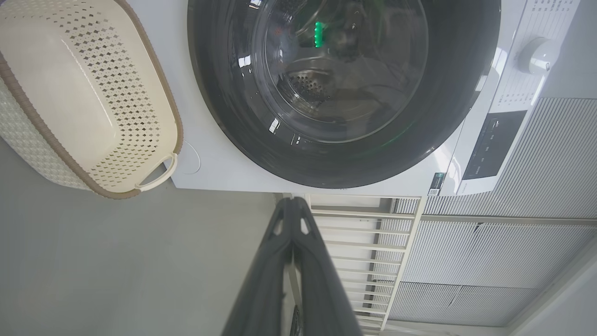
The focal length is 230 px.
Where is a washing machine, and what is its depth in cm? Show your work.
Location: (355, 97)
Edge pixels: (174, 98), (537, 98)
Span in the image = 537 - 174 = 363 px
True span ~ 64.6 cm
Distance from the camera = focal length * true span / span in the image = 230 * 64.6 / 363 = 40.9 cm
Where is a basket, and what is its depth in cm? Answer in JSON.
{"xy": [92, 126], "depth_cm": 39.9}
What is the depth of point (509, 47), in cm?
31.9
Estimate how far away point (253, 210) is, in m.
1.17
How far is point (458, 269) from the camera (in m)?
1.56
